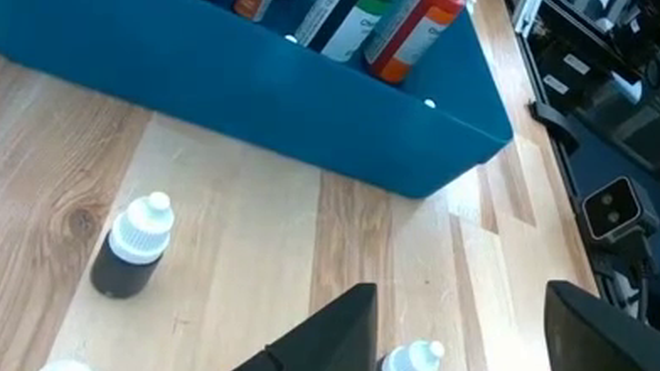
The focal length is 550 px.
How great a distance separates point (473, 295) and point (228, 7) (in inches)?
9.28

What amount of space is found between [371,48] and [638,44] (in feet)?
2.124

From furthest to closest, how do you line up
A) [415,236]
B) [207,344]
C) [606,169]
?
1. [606,169]
2. [415,236]
3. [207,344]

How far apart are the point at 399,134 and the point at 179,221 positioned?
11.7cm

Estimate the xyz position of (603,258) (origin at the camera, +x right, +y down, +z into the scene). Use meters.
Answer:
(0.219, 0.058, 0.408)

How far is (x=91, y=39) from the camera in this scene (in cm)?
24.0

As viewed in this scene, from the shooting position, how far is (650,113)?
1.858 m

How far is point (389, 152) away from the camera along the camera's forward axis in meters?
0.299

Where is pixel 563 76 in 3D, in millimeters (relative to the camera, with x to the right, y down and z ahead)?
(383, -180, 858)

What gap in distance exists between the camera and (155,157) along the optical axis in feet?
0.847

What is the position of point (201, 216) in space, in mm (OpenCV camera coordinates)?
(-55, 14, 249)

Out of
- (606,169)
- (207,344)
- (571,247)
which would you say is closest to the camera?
(207,344)

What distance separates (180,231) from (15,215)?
5.7 cm

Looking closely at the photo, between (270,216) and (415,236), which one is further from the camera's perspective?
(415,236)

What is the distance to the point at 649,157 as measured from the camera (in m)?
1.881

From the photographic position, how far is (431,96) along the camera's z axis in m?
0.378

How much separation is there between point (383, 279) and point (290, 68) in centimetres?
11.5

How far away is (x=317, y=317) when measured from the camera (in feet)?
0.290

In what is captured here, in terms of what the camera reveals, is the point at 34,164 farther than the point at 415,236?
No

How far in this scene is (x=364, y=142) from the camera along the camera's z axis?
292mm

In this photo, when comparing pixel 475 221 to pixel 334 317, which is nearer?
pixel 334 317

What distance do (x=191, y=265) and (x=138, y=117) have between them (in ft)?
0.259

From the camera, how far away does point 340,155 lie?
0.992 ft
